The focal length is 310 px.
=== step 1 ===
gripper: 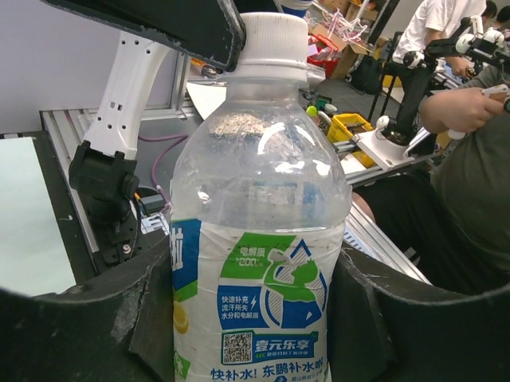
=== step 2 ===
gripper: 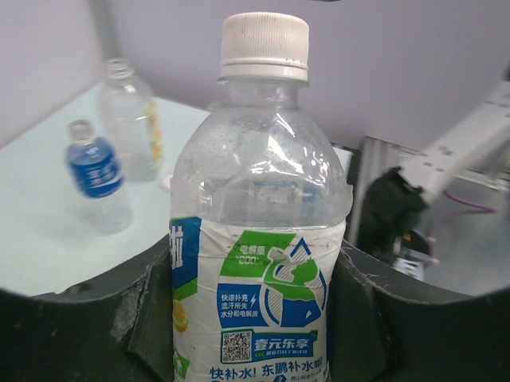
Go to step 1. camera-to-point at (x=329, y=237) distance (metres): 0.10
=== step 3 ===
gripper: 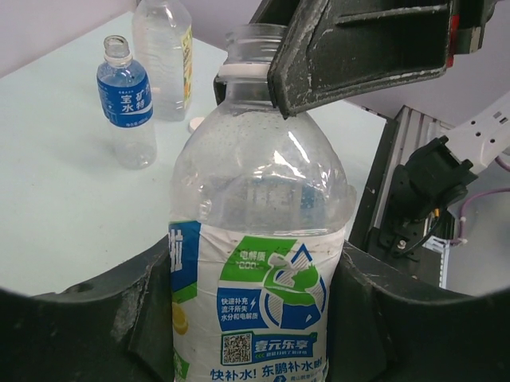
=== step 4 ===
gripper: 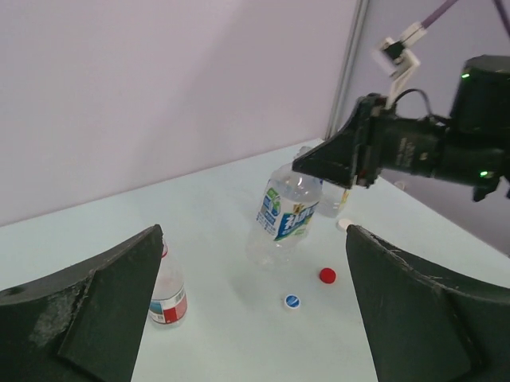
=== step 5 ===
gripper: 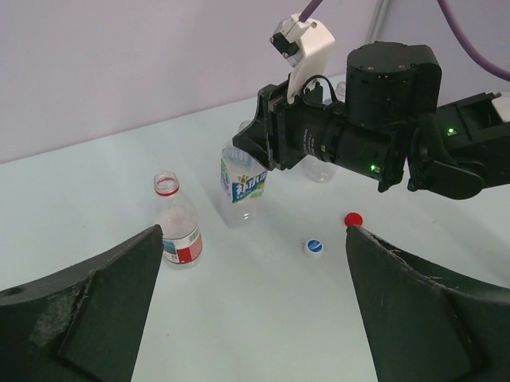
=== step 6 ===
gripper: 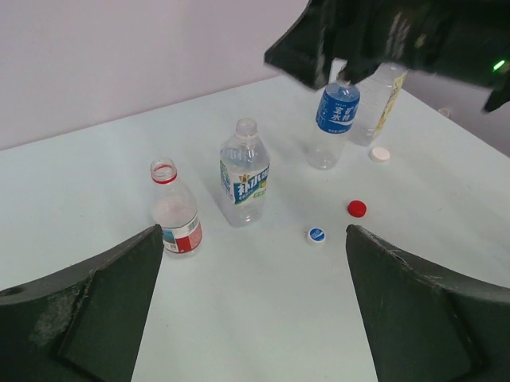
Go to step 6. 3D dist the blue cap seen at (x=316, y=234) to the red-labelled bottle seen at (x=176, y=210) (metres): 0.23
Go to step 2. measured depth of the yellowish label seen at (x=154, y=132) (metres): 0.57
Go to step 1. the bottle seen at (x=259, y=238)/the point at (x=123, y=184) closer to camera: bottle seen at (x=259, y=238)
